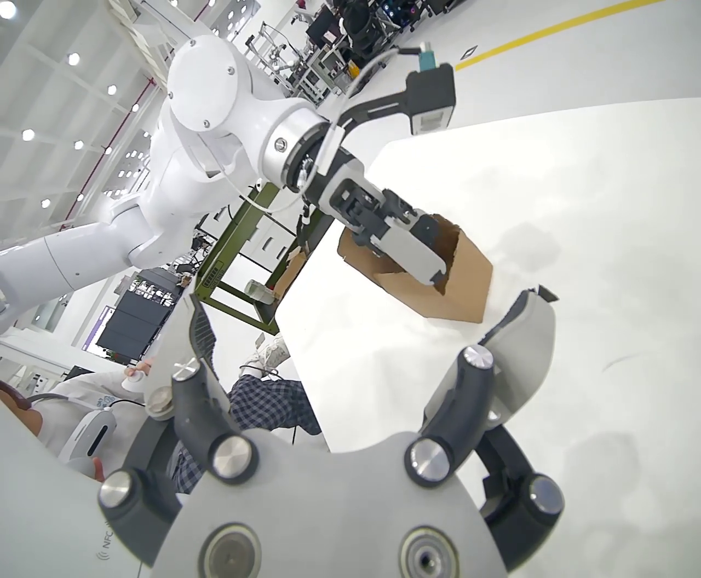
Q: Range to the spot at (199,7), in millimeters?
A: Depth: 4332 millimeters.
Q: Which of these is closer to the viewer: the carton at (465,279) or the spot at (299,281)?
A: The carton at (465,279) is the nearer one.
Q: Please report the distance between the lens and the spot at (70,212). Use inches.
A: About 195.4 inches.
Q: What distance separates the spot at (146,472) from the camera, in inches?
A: Approximately 2.6 inches.
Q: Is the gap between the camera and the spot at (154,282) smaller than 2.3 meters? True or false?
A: False
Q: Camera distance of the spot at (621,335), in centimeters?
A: The camera is 20.2 centimeters from the spot at (621,335).
